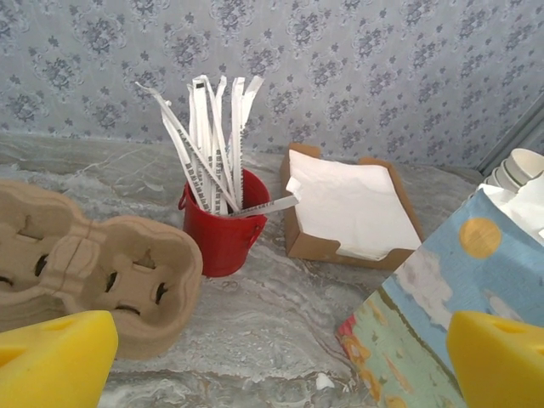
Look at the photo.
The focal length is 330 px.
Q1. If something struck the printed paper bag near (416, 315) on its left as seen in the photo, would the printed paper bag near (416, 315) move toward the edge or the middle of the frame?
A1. The edge

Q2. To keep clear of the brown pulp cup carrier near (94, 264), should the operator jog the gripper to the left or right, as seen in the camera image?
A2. Right

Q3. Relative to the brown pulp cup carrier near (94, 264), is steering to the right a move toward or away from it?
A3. Away from

